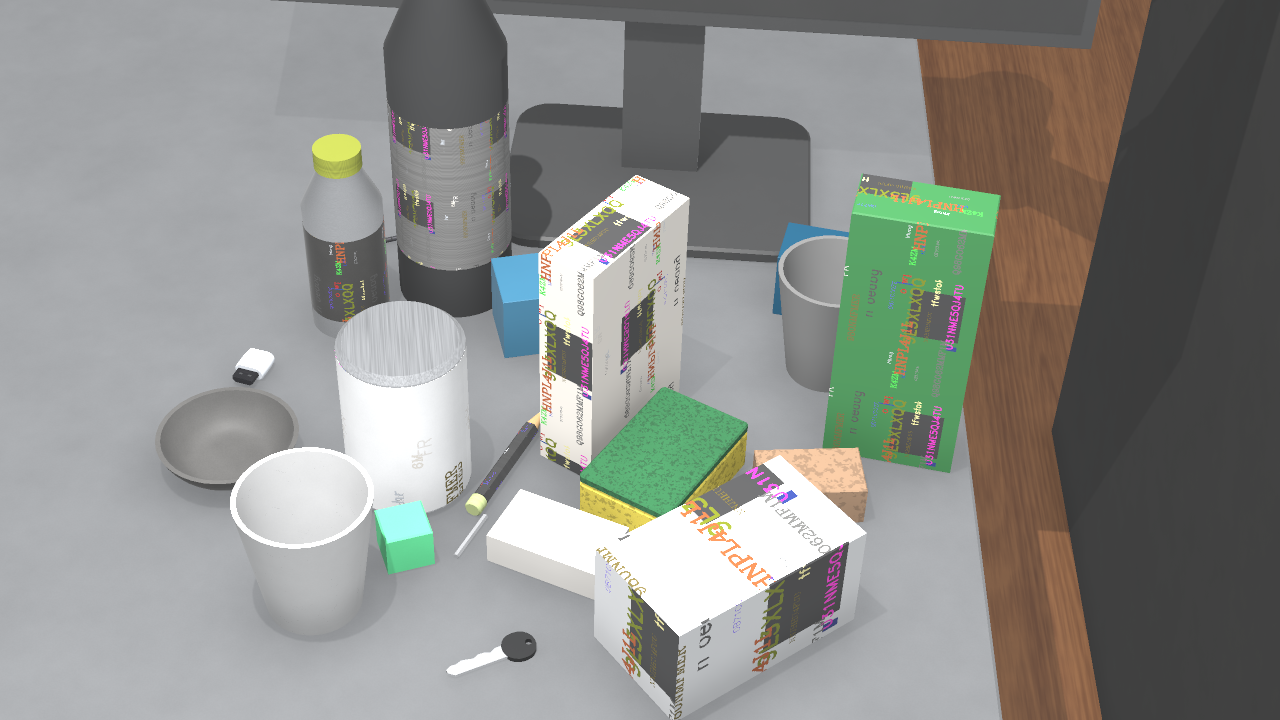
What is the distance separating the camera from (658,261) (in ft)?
3.617

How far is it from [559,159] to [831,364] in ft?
0.985

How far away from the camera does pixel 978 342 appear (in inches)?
93.57

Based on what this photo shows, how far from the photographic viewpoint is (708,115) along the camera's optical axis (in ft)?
4.699

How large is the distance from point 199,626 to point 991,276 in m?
1.609

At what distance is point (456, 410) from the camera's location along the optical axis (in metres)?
1.086

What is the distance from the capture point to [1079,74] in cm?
285.5

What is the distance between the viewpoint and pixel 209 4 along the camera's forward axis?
5.095 ft

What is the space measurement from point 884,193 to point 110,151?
0.621 metres

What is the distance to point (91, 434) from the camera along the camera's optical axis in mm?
1167

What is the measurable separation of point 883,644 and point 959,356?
173 mm

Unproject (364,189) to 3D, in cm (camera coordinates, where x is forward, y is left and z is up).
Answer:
(118.3, 17.2, 10.6)

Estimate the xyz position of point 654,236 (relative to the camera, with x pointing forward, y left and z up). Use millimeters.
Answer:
(1085, -8, 71)

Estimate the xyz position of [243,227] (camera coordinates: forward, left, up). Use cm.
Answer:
(132.8, 27.7, 9.3)

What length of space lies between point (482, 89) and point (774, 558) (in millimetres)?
349

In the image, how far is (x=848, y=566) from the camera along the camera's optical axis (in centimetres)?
103.2

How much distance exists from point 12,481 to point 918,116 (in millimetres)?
719

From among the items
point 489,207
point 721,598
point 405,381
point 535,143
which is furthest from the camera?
point 535,143

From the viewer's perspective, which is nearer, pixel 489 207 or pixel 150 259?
pixel 489 207

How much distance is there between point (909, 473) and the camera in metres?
1.160

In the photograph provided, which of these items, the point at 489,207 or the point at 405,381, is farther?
the point at 489,207

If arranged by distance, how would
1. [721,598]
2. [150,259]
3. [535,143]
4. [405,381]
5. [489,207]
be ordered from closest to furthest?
[721,598]
[405,381]
[489,207]
[150,259]
[535,143]
